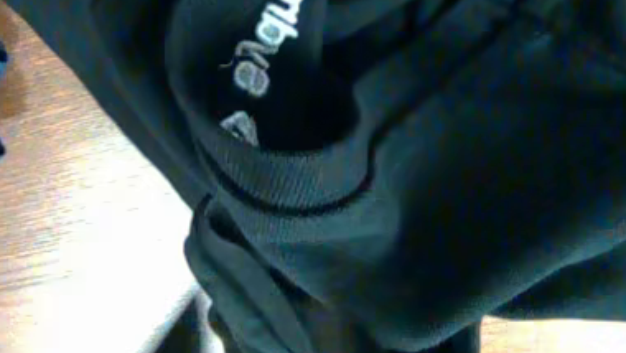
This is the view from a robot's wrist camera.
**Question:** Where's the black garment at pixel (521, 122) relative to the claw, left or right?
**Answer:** Right.

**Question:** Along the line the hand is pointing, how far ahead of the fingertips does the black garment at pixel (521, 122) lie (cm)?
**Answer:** 5.8 centimetres.

